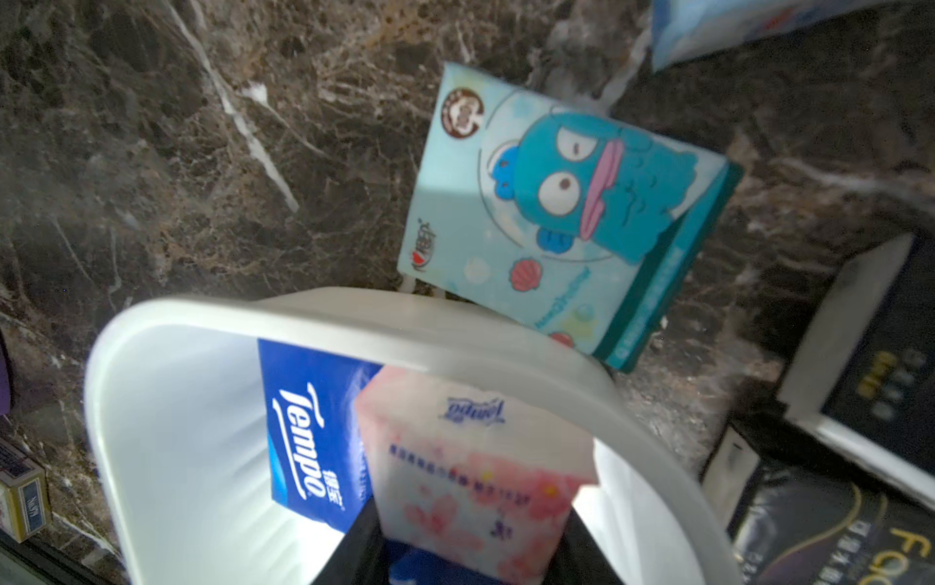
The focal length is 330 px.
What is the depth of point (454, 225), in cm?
8.9
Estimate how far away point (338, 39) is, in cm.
11.2
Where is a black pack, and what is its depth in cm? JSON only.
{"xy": [835, 532], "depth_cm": 8.8}
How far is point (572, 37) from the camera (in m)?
0.094
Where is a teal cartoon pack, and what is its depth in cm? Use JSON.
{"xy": [557, 212], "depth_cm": 8.0}
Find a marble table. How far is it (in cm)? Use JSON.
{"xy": [177, 151], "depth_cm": 14.3}
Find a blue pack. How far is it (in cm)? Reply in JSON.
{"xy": [308, 435], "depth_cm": 11.1}
